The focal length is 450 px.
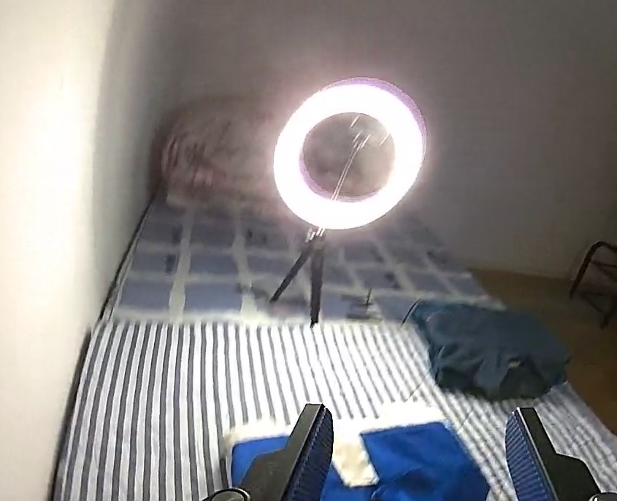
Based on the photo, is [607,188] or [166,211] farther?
[607,188]

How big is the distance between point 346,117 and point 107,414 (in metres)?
0.632

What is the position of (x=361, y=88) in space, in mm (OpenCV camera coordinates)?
(81, -285, 753)

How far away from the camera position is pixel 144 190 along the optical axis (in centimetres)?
130.5

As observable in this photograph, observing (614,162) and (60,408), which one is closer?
(60,408)

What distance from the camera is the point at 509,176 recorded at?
6.260ft

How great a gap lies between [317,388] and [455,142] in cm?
141.6

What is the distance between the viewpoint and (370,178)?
2.751 feet

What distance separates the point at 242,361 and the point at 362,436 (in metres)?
0.284

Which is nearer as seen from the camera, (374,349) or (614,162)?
(374,349)

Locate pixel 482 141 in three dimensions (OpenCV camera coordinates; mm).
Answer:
(739, -496, 1831)

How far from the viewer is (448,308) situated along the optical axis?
3.076 feet

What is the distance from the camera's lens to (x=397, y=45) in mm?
1640

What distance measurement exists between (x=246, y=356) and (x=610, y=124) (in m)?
2.085

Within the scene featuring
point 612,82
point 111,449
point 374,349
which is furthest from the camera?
point 612,82

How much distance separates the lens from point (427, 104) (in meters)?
1.747

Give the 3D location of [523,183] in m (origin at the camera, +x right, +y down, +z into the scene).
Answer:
(0.991, -0.337, 1.930)

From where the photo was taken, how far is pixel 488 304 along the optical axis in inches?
46.90

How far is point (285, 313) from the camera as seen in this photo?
955mm

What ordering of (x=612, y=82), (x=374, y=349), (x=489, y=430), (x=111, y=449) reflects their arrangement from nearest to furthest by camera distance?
(x=111, y=449) → (x=489, y=430) → (x=374, y=349) → (x=612, y=82)

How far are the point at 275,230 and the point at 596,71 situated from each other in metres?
1.682

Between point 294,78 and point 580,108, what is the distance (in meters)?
1.332

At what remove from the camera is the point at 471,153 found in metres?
1.852
